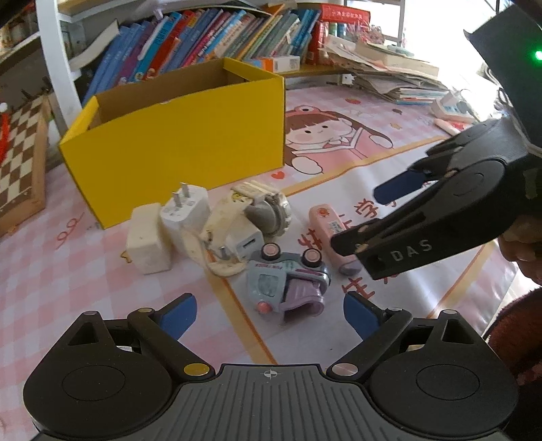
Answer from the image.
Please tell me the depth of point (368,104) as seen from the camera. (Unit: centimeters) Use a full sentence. From the viewpoint of this photo, point (368,104) is 49.7 cm away.
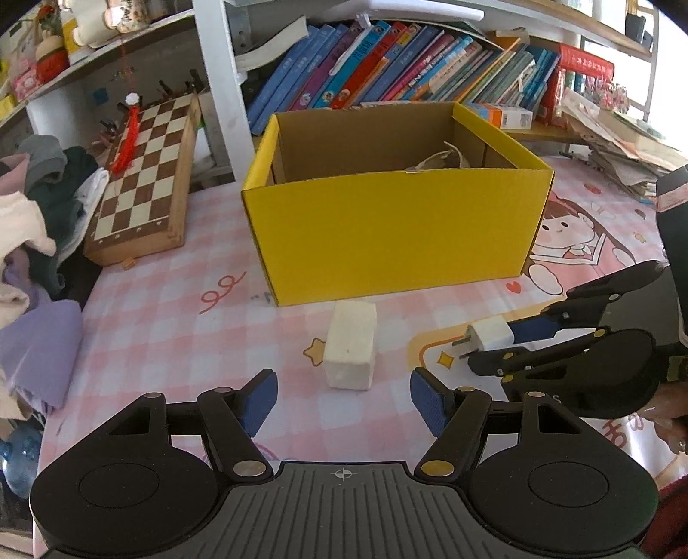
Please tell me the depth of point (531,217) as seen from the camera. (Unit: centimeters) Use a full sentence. From the viewpoint of this photo, point (531,217) is 23.4 cm away.
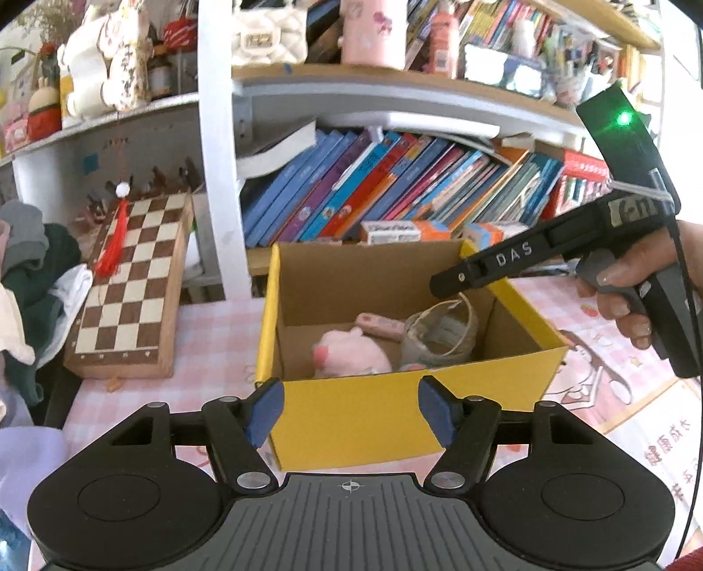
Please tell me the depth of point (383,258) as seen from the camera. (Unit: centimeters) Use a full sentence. From the viewpoint of this photo, point (383,258) is 39.8 cm away.
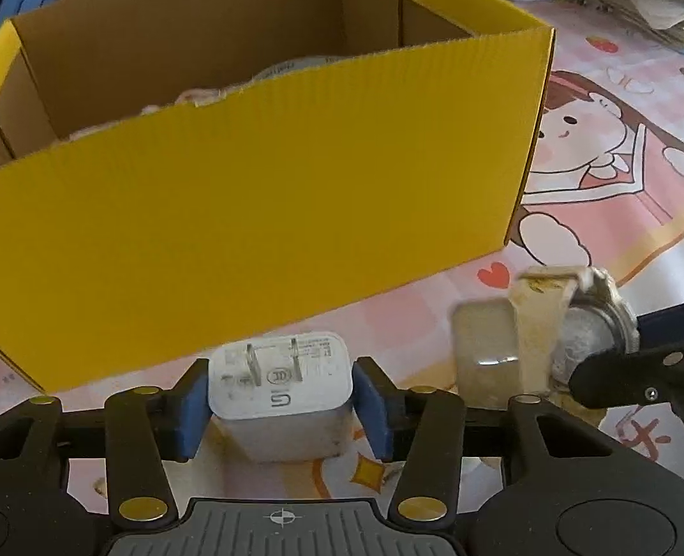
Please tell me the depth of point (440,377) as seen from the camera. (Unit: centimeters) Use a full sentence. From the viewpoint of this photo, point (440,377) is 19.4 cm away.
